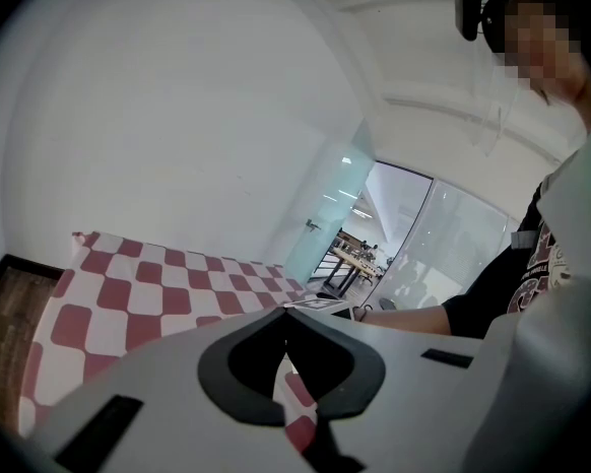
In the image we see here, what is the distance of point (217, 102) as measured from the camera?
0.659 m

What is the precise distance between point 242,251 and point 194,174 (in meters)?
0.782

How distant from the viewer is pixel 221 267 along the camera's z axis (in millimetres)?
513

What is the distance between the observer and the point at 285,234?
1608 mm

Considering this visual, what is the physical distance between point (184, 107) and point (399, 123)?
9.229 feet

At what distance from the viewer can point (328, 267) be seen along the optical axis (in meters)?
3.424

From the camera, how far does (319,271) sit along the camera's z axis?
10.608ft

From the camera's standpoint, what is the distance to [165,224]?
0.805 metres

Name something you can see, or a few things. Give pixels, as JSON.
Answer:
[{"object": "case", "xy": [316, 301]}]

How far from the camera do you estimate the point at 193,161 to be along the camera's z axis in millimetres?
757

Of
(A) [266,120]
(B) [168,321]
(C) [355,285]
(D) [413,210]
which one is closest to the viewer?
(B) [168,321]

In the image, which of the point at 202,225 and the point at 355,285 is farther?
the point at 355,285

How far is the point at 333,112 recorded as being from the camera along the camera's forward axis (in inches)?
48.35

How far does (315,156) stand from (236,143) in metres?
0.775

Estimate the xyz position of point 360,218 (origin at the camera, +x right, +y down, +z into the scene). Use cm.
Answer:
(162.9, -43.5, 366.0)

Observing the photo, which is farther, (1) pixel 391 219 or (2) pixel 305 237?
(1) pixel 391 219

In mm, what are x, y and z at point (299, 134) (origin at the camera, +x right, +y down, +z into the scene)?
(39, -855, 1140)

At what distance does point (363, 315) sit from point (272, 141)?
1.201 metres
